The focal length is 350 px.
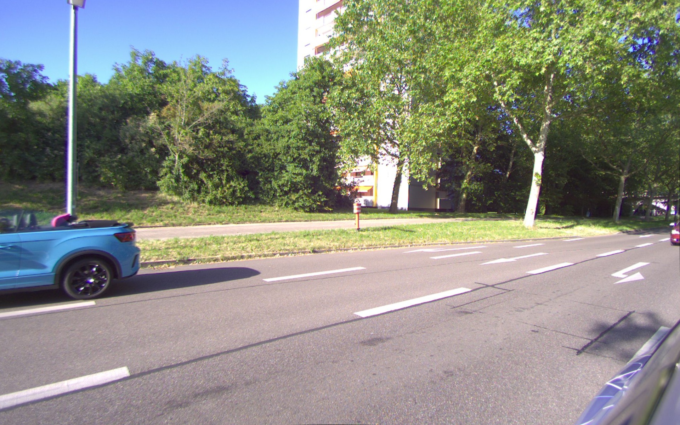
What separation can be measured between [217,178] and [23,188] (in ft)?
28.2

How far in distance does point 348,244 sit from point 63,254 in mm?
8725

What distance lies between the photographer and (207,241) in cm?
1143

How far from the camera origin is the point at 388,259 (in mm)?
10373

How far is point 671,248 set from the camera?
14.6 meters

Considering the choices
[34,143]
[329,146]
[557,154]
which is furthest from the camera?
[557,154]

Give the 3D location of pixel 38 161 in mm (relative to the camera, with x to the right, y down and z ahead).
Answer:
(-14109, -2148, 16720)

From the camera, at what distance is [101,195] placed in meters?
17.3

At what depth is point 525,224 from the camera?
2134 centimetres

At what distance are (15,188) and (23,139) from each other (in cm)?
245

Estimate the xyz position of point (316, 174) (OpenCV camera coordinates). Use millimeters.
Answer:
(-1223, -2143, 22778)

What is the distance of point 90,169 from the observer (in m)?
17.9

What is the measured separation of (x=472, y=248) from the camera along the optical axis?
44.5ft

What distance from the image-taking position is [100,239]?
5.86 m

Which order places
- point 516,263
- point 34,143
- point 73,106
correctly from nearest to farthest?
1. point 73,106
2. point 516,263
3. point 34,143

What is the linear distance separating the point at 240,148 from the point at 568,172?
47.3 m

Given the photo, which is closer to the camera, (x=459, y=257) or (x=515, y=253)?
(x=459, y=257)

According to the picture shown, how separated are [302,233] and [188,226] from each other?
18.1 feet

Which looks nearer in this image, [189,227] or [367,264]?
[367,264]

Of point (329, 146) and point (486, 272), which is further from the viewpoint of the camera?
point (329, 146)

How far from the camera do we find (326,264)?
9.53m

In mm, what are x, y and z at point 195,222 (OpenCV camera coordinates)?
(-6471, 647, 16293)

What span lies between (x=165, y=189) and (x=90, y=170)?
12.8 feet
